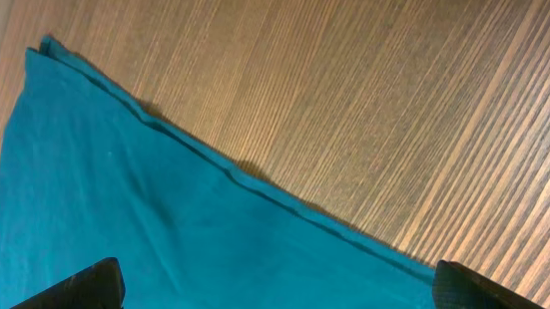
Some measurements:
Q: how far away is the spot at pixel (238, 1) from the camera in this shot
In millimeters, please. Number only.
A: 279
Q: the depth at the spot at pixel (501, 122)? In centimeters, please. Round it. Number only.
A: 21
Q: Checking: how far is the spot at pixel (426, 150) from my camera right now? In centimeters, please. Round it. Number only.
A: 22
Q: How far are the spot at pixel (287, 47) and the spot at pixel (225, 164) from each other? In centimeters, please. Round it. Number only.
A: 11
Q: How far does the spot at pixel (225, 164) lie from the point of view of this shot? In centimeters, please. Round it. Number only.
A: 28
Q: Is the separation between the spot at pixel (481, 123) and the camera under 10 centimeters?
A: No.
